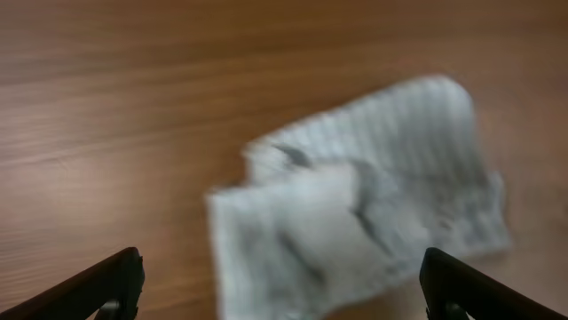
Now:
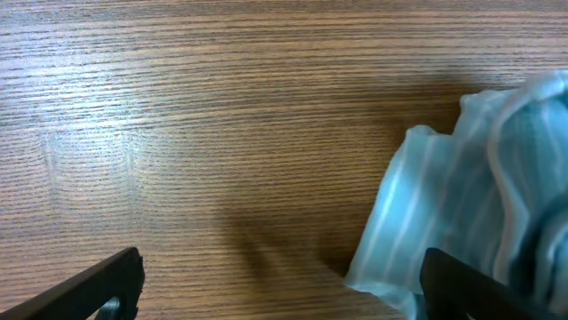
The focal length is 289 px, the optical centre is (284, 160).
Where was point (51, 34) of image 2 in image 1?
out of view
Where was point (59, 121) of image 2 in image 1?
out of view
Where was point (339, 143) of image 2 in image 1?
[213, 156]
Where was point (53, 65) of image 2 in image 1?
out of view
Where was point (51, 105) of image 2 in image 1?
out of view
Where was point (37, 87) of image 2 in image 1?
out of view
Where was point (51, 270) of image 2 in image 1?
out of view
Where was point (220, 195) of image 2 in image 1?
[124, 207]
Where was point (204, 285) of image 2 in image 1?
hidden
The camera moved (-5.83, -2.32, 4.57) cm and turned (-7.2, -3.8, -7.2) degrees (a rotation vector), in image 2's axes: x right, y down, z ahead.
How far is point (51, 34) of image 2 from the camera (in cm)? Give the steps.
In image 1: out of view, so can't triangulate
Depth by eye: about 12.7 cm
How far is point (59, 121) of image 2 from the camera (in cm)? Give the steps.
In image 1: out of view, so can't triangulate
Depth by eye: about 13.2 cm
